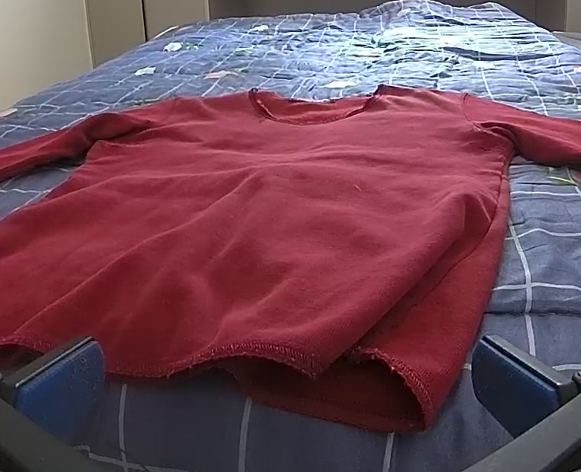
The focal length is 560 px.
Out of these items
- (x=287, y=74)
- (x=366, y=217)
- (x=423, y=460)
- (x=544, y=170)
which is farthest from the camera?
(x=287, y=74)

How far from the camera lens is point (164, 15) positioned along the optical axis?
2116 millimetres

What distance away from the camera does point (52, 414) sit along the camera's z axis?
0.106 metres

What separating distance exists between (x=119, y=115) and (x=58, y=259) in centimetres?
28.7

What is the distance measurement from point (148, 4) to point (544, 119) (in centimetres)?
193.3

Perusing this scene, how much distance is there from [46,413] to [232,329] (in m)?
0.169

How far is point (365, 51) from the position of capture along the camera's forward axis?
3.396ft

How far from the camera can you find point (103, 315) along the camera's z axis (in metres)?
0.307

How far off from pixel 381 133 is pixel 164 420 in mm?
378

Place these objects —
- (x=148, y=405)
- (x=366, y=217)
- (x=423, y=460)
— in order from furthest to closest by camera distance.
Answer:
(x=366, y=217) > (x=148, y=405) > (x=423, y=460)

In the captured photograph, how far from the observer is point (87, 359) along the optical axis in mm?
124

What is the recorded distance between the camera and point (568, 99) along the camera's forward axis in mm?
672

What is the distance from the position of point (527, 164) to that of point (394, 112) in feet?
0.582

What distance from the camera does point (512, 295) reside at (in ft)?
0.986

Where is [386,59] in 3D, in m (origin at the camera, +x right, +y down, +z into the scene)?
(0.166, -0.303, 0.941)

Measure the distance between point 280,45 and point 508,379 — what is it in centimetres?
114.6

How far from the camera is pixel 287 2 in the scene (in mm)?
2270

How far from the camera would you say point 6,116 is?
0.759 metres

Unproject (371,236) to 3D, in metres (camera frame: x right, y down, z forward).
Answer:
(0.050, 0.000, 0.347)

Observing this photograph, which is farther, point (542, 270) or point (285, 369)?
point (542, 270)

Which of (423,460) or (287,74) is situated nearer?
(423,460)

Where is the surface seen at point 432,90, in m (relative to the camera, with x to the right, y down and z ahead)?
(0.175, -0.177, 0.666)
